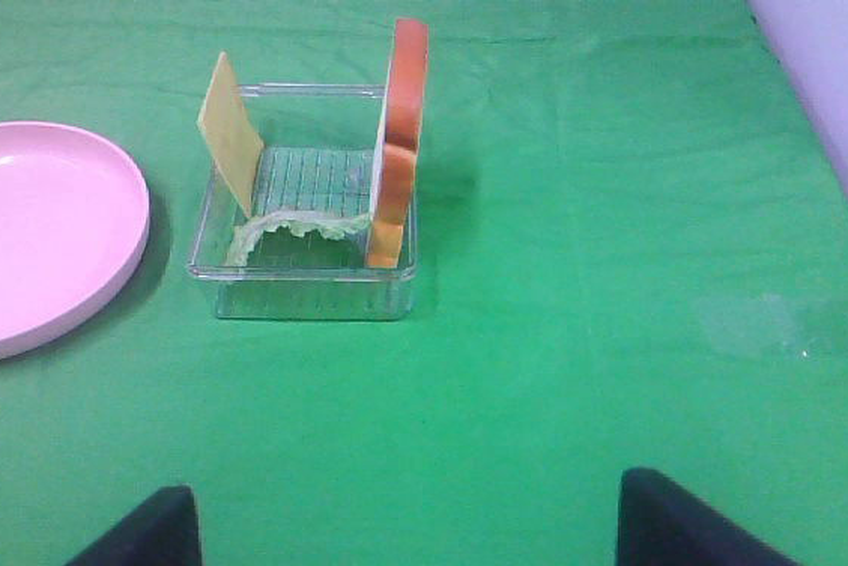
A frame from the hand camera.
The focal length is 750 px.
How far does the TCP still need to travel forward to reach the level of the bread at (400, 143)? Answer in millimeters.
322 millimeters
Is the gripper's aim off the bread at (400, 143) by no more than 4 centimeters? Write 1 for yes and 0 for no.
1
